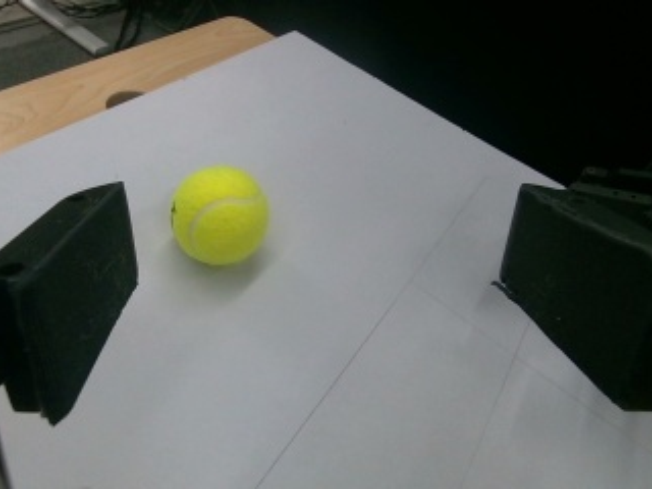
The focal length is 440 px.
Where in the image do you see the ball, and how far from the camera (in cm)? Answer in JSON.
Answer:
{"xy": [221, 214], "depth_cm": 26.8}

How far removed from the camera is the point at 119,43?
162.7 cm

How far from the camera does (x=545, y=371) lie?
33.5cm

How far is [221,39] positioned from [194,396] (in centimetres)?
47.3

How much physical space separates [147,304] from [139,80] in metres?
0.30

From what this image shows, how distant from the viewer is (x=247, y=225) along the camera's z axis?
277mm

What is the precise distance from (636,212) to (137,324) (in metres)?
0.34

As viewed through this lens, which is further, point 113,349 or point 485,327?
point 485,327

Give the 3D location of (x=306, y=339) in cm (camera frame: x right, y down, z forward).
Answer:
(-1.3, 6.3, 29.4)

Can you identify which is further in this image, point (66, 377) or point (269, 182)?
point (269, 182)

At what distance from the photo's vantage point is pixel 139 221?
31.6cm

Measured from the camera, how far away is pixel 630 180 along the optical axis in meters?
0.34

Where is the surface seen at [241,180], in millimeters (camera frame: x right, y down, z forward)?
(-55, -41, 283)

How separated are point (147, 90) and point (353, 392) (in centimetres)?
37.2

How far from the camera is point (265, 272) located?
12.57 inches

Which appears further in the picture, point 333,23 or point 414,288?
point 333,23

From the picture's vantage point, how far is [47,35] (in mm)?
1590

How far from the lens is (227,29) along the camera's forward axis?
22.85 inches
